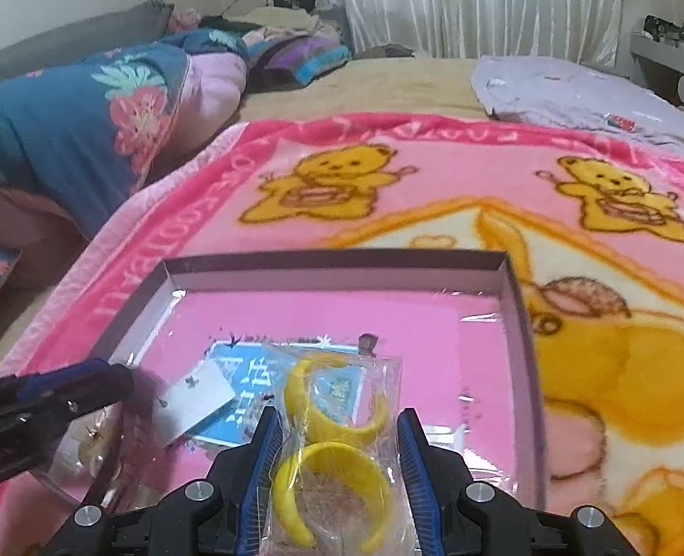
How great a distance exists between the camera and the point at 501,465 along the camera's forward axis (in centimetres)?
17.3

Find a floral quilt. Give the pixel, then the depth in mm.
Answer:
(52, 141), 363 mm

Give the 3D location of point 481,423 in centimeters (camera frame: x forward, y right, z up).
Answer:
(19.6, 8.1, -8.1)

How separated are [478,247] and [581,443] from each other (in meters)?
0.198

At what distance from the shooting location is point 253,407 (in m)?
0.226

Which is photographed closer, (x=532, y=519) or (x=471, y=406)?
(x=532, y=519)

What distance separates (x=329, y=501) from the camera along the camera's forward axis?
95 millimetres

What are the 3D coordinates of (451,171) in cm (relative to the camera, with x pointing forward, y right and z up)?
(45.2, 13.6, 13.6)

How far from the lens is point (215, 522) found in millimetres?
64

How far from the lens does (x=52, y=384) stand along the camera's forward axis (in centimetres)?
13.2

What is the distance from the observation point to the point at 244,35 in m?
1.598

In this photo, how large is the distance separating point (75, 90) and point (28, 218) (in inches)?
7.79

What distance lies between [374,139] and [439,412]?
454 millimetres

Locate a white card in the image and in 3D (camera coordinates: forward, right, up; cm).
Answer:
(197, 398), at (22.5, -9.4, -7.7)

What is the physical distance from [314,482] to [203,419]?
0.145m

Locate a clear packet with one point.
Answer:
[337,494]

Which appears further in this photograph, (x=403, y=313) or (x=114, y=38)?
(x=114, y=38)

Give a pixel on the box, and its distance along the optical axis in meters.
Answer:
(337, 262), 0.298 meters

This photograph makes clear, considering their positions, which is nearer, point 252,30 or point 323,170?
point 323,170

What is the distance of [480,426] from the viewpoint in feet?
0.638

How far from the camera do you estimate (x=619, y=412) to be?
18.1cm
